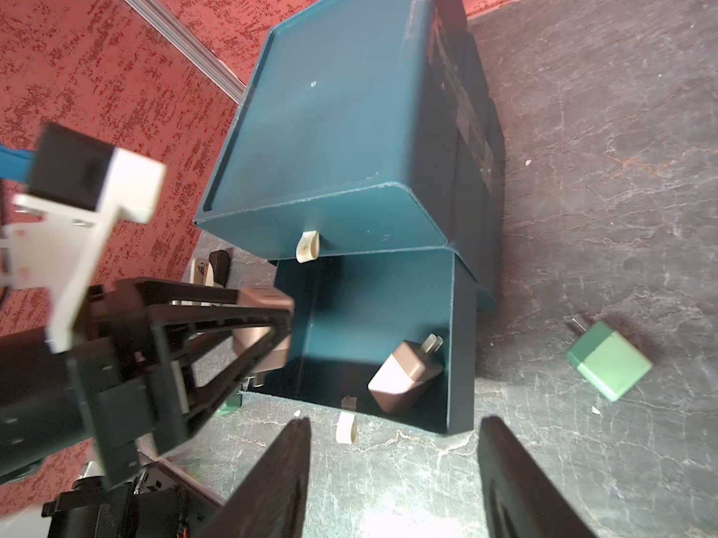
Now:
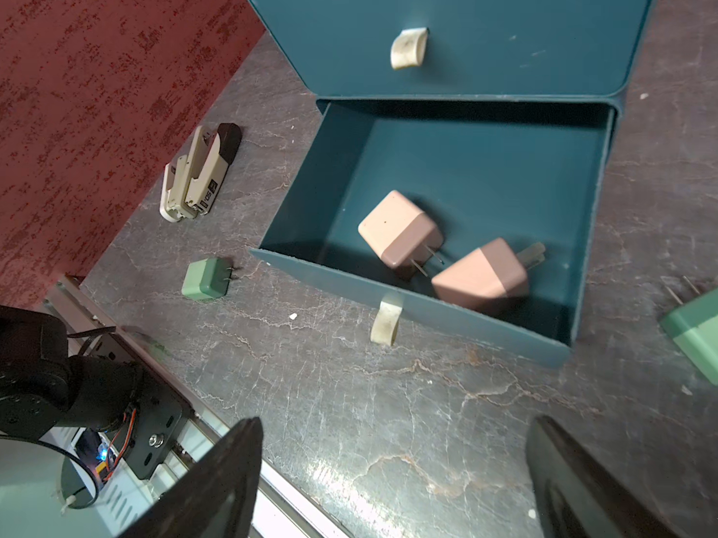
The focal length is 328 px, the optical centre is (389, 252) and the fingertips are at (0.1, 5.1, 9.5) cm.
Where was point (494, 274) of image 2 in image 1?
[404, 372]
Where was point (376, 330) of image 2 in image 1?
[339, 436]
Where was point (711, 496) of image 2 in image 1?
[626, 496]
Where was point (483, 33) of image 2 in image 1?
[350, 230]
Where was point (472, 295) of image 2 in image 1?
[393, 394]
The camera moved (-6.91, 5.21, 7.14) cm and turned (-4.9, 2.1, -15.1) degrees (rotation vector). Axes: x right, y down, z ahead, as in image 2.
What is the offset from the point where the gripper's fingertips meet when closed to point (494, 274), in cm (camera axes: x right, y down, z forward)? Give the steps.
Match in image 1: (404, 372)
Lens distortion: small
With the camera's turn undone = (404, 372) rotated by (4.9, -2.1, 15.1) degrees = (365, 340)
Parallax in x = 365 - 494 = -129 px
Pixels from centre = 365 - 389 = -24 px
Depth = (focal length * move right - pixels from centre * move ahead) / parallax = (328 * (-6.91) - (-24) * 7.14) / (-129) = (-2266.48 - (-171.36)) / (-129) = -2095.12 / (-129) = 16.2 cm
Right of the camera = (x - centre x) * depth / focal length = (494 - 389) * 16.2 / 328 = 5.2 cm
Down from the camera = (y - centre y) * depth / focal length = (274 - 252) * 16.2 / 328 = 1.1 cm
Offset = (right, down, depth) - fingertips = (5.2, 1.1, 16.2) - (0.1, 5.1, 9.5) = (5.1, -4.0, 6.7) cm
Between the fingers? no
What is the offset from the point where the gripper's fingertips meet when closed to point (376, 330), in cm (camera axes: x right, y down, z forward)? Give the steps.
Match in image 1: (339, 436)
Lens distortion: small
With the camera's turn undone = (339, 436) rotated by (4.9, -2.1, 15.1) degrees = (288, 382)
Parallax in x = 288 - 376 = -88 px
Pixels from centre = 288 - 389 = -101 px
Depth = (focal length * move right - pixels from centre * move ahead) / parallax = (328 * (-6.91) - (-101) * 7.14) / (-88) = (-2266.48 - (-721.14)) / (-88) = -1545.34 / (-88) = 17.6 cm
Right of the camera ≈ -0.7 cm
Down from the camera ≈ 3.9 cm
Offset = (right, down, depth) - fingertips = (-0.7, 3.9, 17.6) - (0.1, 5.1, 9.5) = (-0.8, -1.2, 8.1) cm
Between the fingers? no
